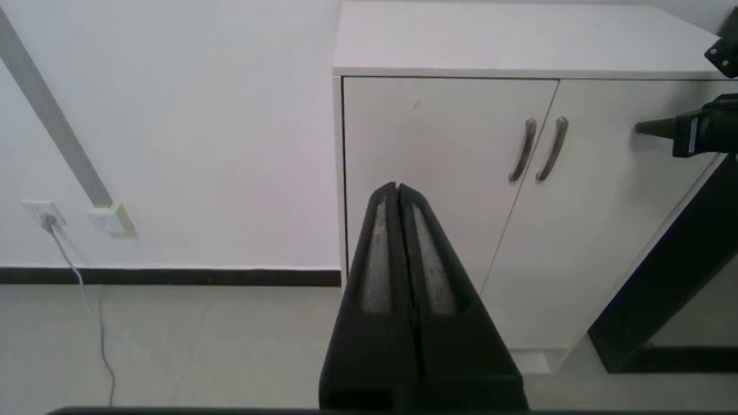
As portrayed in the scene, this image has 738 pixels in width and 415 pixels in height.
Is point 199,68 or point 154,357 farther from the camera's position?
point 154,357

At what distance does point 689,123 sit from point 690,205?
43.8cm

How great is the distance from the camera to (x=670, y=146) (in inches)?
20.79

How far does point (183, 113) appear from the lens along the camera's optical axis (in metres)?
0.798

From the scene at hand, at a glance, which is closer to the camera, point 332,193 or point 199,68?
point 199,68

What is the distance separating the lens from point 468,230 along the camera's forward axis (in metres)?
0.634

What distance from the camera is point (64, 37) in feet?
2.276

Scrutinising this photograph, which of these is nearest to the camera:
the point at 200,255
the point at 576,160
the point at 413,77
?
the point at 413,77

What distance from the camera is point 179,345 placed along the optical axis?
3.424ft

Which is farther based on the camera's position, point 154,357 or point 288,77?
point 154,357

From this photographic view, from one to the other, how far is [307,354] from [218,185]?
1.673ft

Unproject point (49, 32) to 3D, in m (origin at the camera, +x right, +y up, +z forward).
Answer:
(-0.577, 0.317, 0.686)

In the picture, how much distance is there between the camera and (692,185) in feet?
1.884

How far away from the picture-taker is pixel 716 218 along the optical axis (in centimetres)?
69.9

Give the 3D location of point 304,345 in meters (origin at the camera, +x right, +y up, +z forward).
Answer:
(-0.179, -0.383, 1.056)

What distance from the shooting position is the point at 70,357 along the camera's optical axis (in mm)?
1012

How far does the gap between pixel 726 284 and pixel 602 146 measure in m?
0.553

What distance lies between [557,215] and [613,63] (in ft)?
0.783

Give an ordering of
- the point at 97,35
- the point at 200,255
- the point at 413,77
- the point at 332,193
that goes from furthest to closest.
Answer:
the point at 200,255 → the point at 332,193 → the point at 97,35 → the point at 413,77

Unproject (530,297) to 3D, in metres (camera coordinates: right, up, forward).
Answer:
(0.325, -0.182, 0.771)

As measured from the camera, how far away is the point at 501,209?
0.606 meters

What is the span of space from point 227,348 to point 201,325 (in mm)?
111

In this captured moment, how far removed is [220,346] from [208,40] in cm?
78.1
